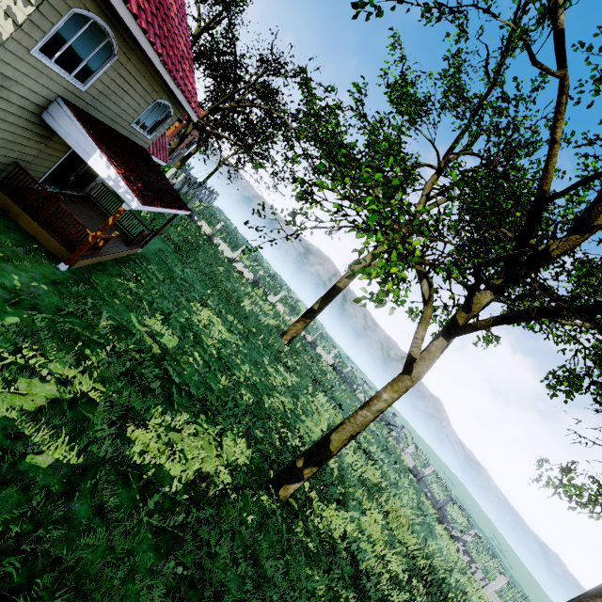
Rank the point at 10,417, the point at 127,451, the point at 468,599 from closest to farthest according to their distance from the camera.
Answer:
the point at 10,417 < the point at 127,451 < the point at 468,599

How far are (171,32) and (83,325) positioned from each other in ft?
32.3

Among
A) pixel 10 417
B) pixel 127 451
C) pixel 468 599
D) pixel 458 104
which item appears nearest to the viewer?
pixel 10 417

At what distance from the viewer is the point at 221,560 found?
660 centimetres

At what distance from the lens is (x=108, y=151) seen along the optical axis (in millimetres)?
8758

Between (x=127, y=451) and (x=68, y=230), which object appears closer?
(x=127, y=451)

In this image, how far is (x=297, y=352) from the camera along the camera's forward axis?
27.8 meters

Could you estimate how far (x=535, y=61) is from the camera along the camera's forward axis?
330 inches

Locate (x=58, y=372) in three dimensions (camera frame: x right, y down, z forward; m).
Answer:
(-5.29, 1.57, 6.58)

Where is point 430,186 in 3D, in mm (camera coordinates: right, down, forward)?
(10662, -9421, 24812)

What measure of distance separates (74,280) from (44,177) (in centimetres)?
403

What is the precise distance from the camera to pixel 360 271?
5316 mm

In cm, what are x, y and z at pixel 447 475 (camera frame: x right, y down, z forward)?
(3247, 3873, 6681)

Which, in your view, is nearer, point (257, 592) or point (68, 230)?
point (257, 592)

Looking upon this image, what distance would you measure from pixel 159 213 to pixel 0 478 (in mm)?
19842

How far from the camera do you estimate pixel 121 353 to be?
8.61 m

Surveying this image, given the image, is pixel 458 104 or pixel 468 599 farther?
pixel 458 104

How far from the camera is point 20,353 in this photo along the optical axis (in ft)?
20.3

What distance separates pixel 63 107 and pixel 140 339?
6.70m

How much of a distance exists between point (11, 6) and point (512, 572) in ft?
227

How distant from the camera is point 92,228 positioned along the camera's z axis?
455 inches

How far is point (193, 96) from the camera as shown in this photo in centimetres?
1243

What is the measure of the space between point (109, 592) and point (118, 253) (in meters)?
10.7
